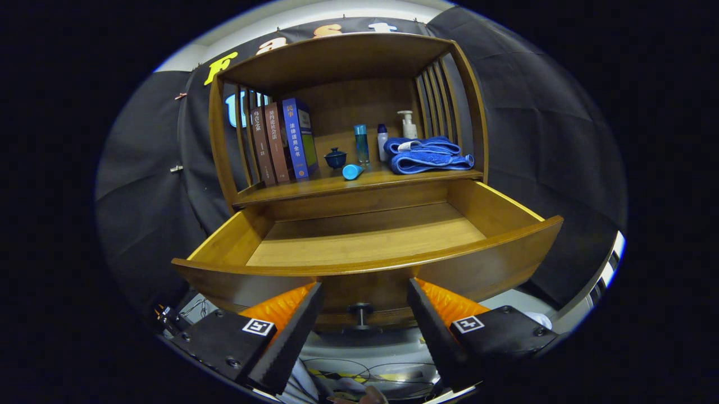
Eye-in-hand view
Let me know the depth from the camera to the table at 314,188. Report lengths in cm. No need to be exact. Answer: Looks like 35 centimetres.
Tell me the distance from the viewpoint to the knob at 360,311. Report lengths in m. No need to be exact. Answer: Close to 0.15 metres.
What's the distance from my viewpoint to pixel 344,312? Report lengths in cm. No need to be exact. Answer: Close to 16 centimetres.
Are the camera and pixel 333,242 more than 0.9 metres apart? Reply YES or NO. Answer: NO
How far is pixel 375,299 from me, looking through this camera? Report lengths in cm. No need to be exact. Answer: The camera is 15 centimetres from pixel 375,299.
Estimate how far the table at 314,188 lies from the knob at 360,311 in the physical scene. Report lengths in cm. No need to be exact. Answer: I get 28 centimetres.
